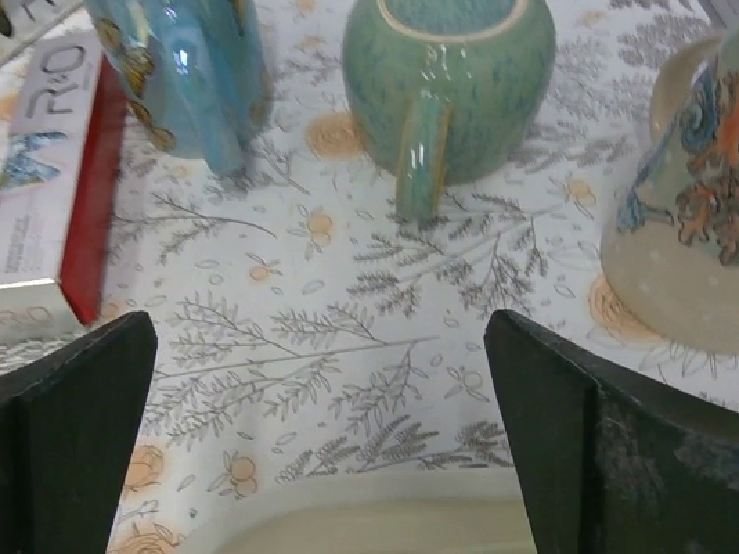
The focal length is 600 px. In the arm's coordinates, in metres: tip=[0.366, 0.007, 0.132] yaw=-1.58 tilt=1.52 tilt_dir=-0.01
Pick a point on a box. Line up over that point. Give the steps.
Box: at (29, 292)
Spot straight below the gripper: (352, 472)
Offset right in the image ~ -0.140 m
Offset up in the image ~ 0.070 m
Image right, in the arm's axes = (cos(yaw), sin(yaw)) = (cos(-1.58), sin(-1.58)) = (-0.009, -1.000)
Image up, in the arm's axes = (-sin(yaw), cos(yaw)) = (1.000, -0.009)
Move = offset right * image right + offset up * image up = -0.140 * (-0.009, -1.000) + 0.070 * (1.000, -0.009) = (0.071, 0.139) m
Goal = tip + move = (0.366, 0.007) + (0.071, 0.139) = (0.437, 0.146) m
Length of the move = sqrt(0.071**2 + 0.139**2) = 0.156 m
Lined up already (within 0.02 m)? 0.156 >= 0.02, so no
